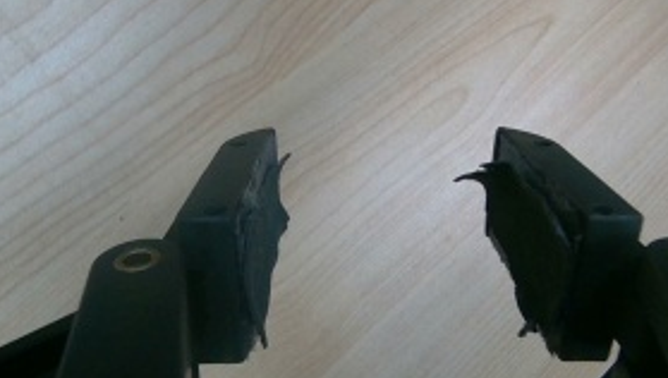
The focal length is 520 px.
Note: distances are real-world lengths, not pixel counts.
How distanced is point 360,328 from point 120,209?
0.10 meters

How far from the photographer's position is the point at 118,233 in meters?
0.18

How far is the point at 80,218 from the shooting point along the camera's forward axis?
17.9 cm

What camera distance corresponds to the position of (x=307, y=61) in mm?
193

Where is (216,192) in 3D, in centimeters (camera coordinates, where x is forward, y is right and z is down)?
(8.8, -1.9, 0.1)

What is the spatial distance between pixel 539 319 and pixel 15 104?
0.570 feet

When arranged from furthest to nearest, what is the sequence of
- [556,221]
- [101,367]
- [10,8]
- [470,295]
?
1. [470,295]
2. [10,8]
3. [556,221]
4. [101,367]

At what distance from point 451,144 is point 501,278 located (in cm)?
5.8

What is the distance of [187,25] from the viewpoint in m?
0.18

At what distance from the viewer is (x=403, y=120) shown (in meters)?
0.20

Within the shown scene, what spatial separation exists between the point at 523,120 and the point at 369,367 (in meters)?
0.12

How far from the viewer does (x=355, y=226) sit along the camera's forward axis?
7.74 inches

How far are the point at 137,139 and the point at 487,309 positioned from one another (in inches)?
5.79

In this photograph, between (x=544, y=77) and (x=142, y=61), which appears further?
(x=544, y=77)

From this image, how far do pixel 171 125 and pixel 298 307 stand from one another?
0.261 feet

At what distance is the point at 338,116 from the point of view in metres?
0.20

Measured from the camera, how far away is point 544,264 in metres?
0.09

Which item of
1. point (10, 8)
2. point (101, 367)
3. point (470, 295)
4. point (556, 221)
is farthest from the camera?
point (470, 295)

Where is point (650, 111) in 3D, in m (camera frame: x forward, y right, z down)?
(0.221, 0.138, -0.034)

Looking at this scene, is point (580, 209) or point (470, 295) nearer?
point (580, 209)

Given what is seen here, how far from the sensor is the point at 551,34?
212 mm

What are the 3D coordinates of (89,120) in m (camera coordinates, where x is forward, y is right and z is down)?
(0.179, -0.083, -0.023)

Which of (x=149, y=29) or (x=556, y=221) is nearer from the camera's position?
(x=556, y=221)
